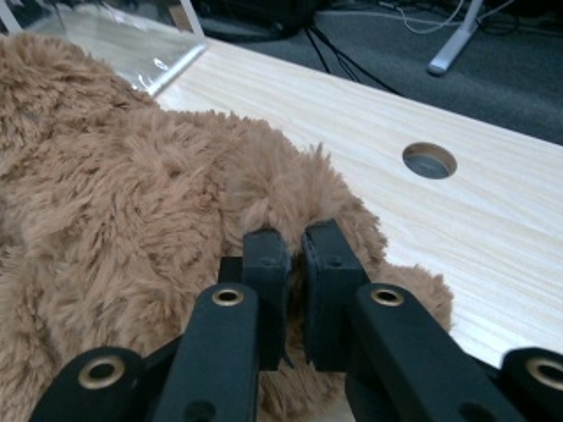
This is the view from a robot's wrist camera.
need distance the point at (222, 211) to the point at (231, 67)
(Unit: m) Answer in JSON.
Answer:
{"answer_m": 0.384}
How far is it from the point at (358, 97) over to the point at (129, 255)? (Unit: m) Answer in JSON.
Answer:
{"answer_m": 0.371}
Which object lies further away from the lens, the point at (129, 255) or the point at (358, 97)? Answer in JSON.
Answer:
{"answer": "point at (358, 97)"}
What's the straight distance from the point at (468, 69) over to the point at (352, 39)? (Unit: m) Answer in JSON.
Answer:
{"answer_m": 0.507}
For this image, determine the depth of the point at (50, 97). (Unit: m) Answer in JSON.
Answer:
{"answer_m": 0.169}
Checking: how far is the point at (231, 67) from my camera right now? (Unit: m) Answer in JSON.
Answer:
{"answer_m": 0.465}
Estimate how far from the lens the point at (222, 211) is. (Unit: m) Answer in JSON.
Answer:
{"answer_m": 0.126}
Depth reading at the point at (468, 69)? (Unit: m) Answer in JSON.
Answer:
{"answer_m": 1.635}
